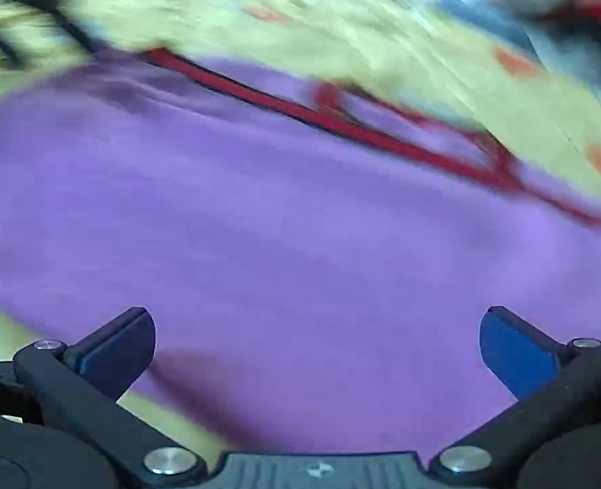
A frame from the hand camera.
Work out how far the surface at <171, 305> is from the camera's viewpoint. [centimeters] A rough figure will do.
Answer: Approximately 19 centimetres
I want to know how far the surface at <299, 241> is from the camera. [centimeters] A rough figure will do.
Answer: Approximately 23 centimetres
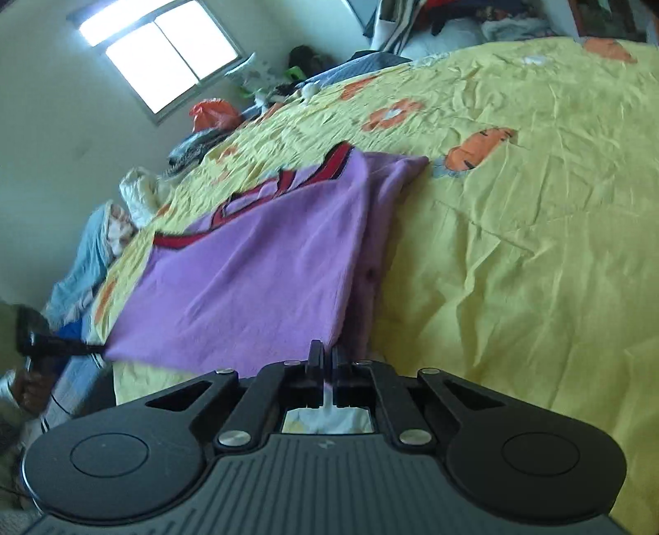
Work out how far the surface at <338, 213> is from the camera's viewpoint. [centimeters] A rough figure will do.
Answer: Approximately 25 centimetres
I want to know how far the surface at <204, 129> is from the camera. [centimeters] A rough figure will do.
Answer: Approximately 156 centimetres
